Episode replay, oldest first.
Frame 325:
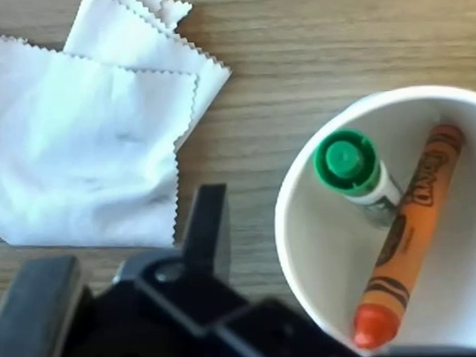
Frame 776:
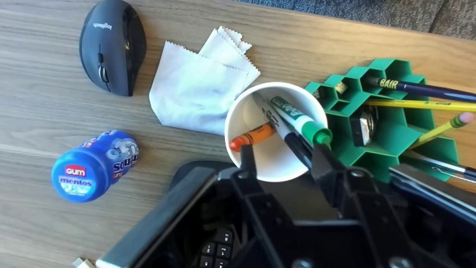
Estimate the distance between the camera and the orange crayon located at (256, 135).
25.9 centimetres

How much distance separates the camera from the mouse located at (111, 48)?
29.4 centimetres

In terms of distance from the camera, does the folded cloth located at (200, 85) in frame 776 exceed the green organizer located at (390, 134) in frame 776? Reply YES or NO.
YES

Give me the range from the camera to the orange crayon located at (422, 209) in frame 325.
23.2 centimetres

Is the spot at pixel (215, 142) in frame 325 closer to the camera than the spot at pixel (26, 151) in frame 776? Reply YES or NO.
YES

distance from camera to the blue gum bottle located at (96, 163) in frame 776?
26.8 centimetres

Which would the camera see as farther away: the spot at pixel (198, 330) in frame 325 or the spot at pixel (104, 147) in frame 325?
the spot at pixel (104, 147) in frame 325

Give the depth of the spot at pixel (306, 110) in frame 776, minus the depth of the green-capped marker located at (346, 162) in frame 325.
7.8 centimetres

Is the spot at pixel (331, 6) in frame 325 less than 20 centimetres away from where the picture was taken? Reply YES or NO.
NO

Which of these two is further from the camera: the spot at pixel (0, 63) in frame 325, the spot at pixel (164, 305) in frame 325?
the spot at pixel (0, 63) in frame 325

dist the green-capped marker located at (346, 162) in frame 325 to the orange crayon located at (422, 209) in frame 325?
6.7 centimetres

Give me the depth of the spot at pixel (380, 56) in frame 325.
28.6 centimetres

